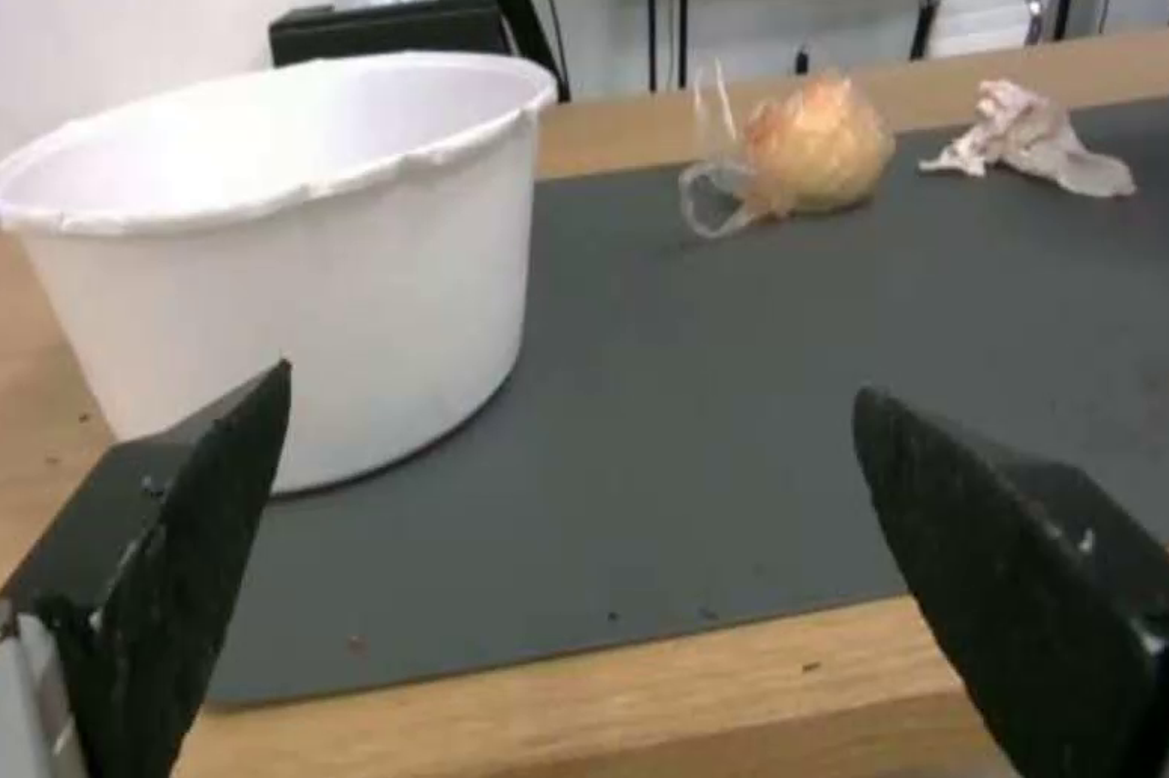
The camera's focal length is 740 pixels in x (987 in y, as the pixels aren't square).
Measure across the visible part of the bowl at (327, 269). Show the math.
Physical size ≈ 17.4 cm
Opposite edges: (60, 327), (529, 227)
Apparent size = sqrt((529 - 60)^2 + (327 - 227)^2) = 480 px
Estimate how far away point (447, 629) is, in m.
0.219
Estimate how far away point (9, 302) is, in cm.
46.4
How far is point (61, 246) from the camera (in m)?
0.228
